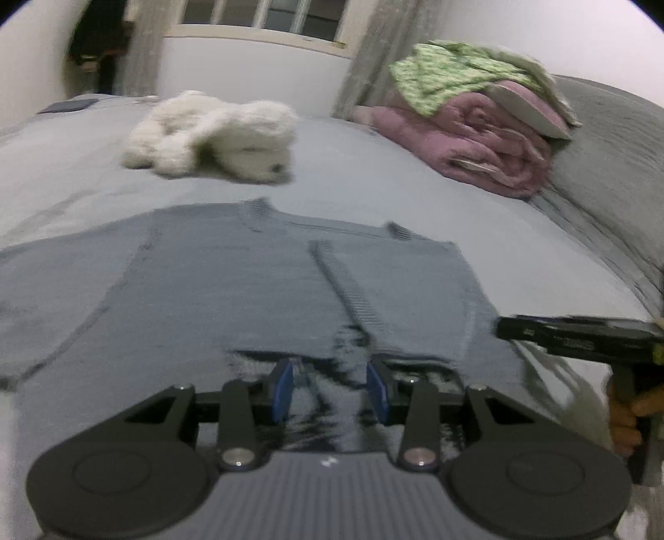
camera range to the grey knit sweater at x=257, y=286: 22.4 cm
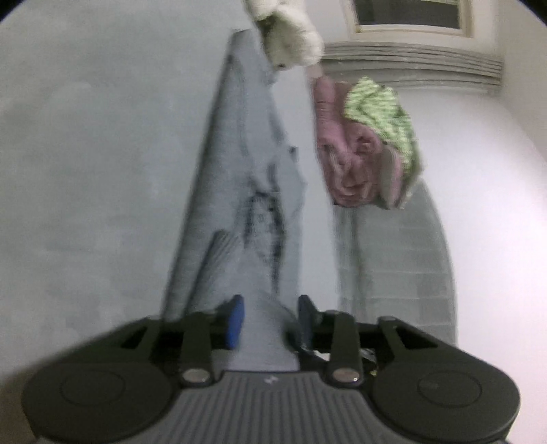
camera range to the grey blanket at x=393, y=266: 113.1 cm
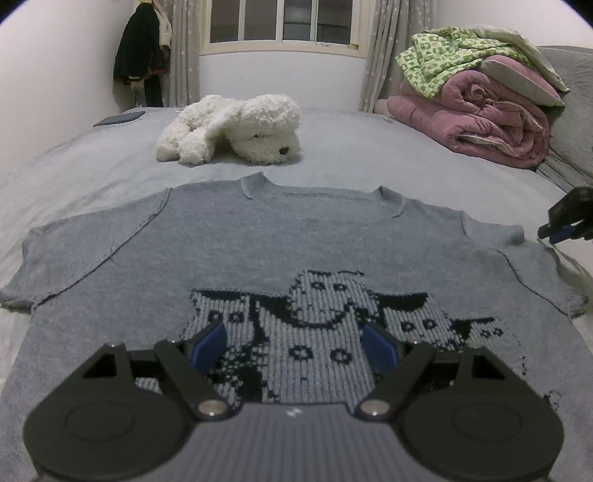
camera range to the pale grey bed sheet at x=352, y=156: 49.5 cm
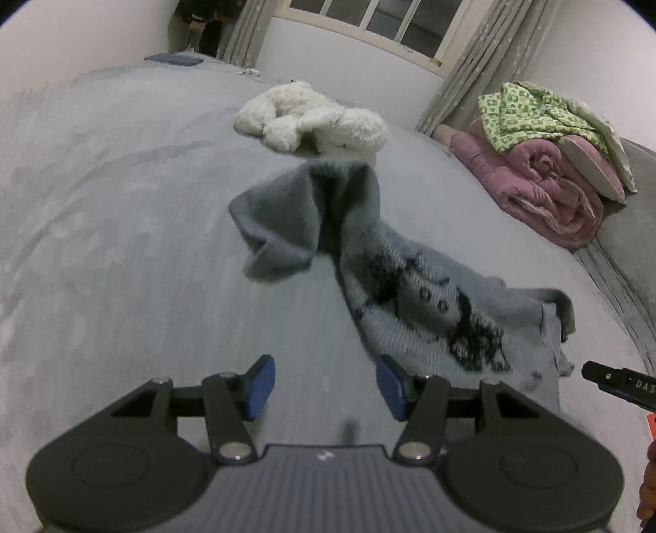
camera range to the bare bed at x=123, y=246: 21.2 cm
